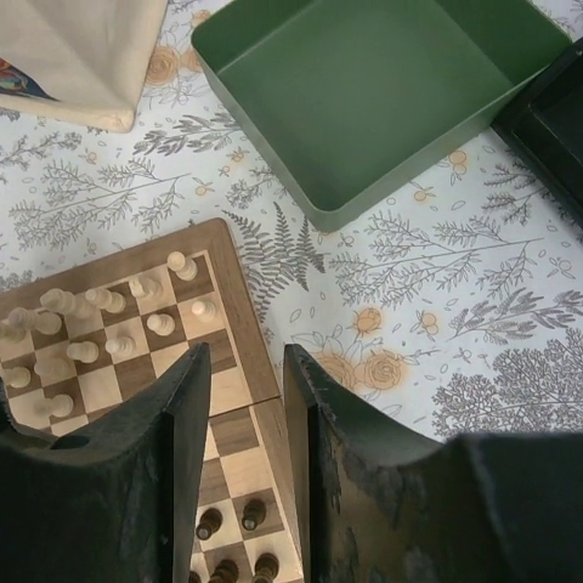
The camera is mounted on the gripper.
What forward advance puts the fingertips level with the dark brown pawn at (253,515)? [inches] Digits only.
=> 0.5
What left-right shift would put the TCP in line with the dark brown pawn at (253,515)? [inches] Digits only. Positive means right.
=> 0.2
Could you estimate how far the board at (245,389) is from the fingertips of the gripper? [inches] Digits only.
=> 8.0
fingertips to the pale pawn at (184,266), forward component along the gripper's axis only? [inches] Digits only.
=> 6.0
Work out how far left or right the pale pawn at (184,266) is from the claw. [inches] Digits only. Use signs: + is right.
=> -1.7
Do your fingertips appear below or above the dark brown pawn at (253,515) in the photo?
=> above
